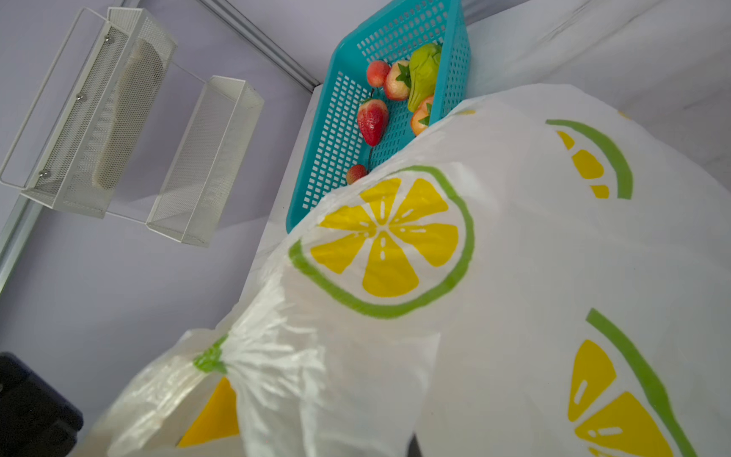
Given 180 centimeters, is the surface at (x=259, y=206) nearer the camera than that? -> yes
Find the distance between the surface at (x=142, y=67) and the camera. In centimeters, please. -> It's 48.7 centimeters away.
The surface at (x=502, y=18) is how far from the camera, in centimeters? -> Looks like 40.9 centimeters.
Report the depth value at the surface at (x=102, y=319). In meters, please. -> That's 0.606 meters.
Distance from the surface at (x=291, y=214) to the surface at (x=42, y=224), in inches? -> roughly 18.4 inches
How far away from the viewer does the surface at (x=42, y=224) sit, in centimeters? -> Estimated at 53.6 centimeters.
